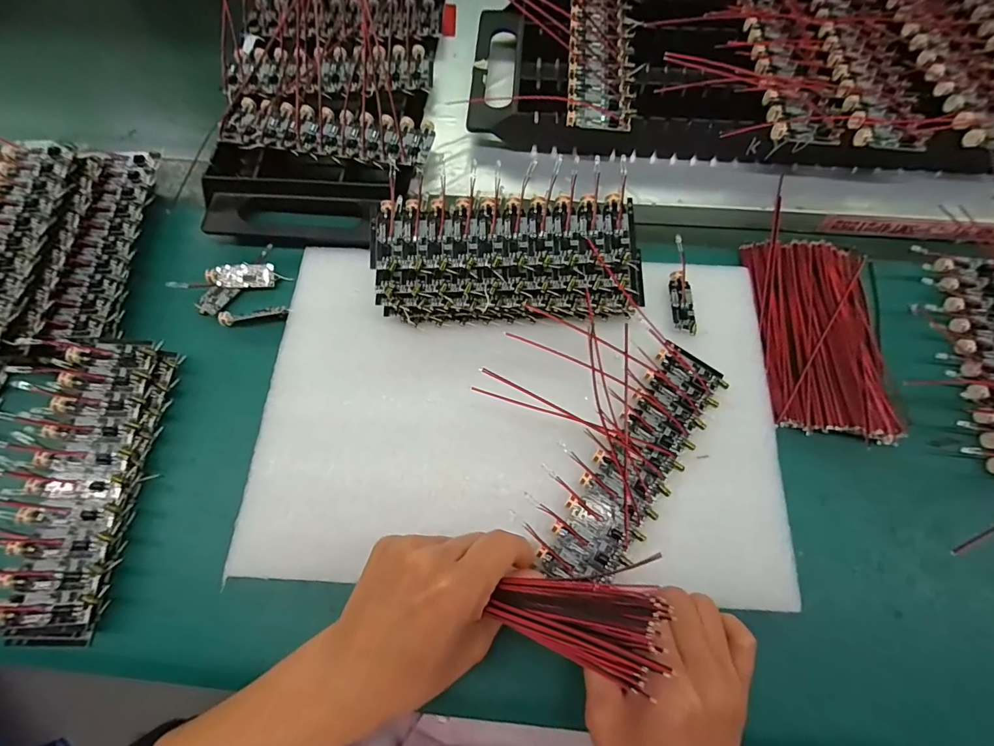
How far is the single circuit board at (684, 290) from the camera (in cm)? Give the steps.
Edges: (675, 235), (692, 335)
True size ~ 6.8 cm
Size in pixels = sqrt((692 - 675)**2 + (335 - 235)**2) = 101 px
Focal length ~ 450 px
Depth = focal length * true size / size in pixels = 450 * 6.8 / 101 = 30.3 cm
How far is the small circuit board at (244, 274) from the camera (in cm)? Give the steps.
Edges: (205, 277), (276, 275)
True size ~ 5.0 cm
Size in pixels = sqrt((276 - 205)**2 + (277 - 275)**2) = 71 px
Depth = focal length * true size / size in pixels = 450 * 5.0 / 71 = 31.7 cm
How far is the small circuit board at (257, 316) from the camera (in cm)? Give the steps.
Edges: (217, 319), (289, 314)
True size ~ 5.0 cm
Size in pixels = sqrt((289 - 217)**2 + (319 - 314)**2) = 72 px
Depth = focal length * true size / size in pixels = 450 * 5.0 / 72 = 31.2 cm
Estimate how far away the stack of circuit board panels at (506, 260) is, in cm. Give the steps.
Edges: (370, 262), (639, 253)
True size ~ 17.3 cm
Size in pixels = sqrt((639 - 370)**2 + (262 - 253)**2) = 269 px
Depth = focal length * true size / size in pixels = 450 * 17.3 / 269 = 28.9 cm
